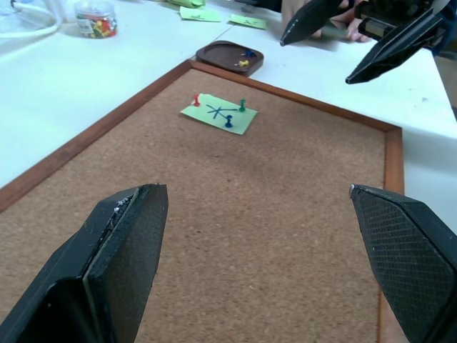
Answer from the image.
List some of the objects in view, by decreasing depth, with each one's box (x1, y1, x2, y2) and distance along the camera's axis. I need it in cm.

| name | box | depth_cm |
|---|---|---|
| green sticky note | [230, 14, 267, 29] | 60.0 |
| green sticky note | [180, 6, 221, 21] | 57.7 |
| clear plastic jar | [74, 0, 117, 39] | 43.9 |
| brown wooden tray | [196, 41, 264, 76] | 43.9 |
| green sticky note | [181, 94, 257, 135] | 32.2 |
| brown wooden tray | [0, 61, 403, 343] | 20.7 |
| cork board | [0, 62, 402, 343] | 20.6 |

